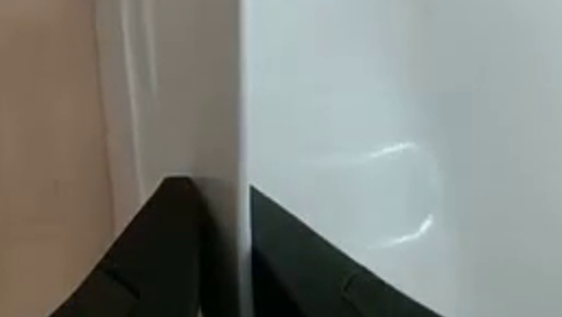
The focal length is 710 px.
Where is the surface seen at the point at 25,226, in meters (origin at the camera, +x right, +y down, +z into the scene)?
(-0.082, 0.022, 0.223)

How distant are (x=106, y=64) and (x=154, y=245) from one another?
16.9 cm

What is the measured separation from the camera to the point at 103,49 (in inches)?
9.37

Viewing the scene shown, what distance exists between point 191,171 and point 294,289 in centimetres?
3.7

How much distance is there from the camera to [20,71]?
8.92 inches

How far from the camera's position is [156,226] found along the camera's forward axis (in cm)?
8.7

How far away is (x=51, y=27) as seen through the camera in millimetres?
232

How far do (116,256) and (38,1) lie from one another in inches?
6.98

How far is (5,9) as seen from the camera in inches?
8.88

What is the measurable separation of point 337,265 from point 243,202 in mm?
15

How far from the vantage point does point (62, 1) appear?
23.4cm

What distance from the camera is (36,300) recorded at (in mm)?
223

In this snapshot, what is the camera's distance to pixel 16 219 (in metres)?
0.222

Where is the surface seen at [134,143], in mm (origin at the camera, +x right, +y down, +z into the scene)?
(-49, -5, 235)

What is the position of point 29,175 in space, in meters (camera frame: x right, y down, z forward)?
(-0.082, 0.006, 0.225)

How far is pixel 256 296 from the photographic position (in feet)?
0.274
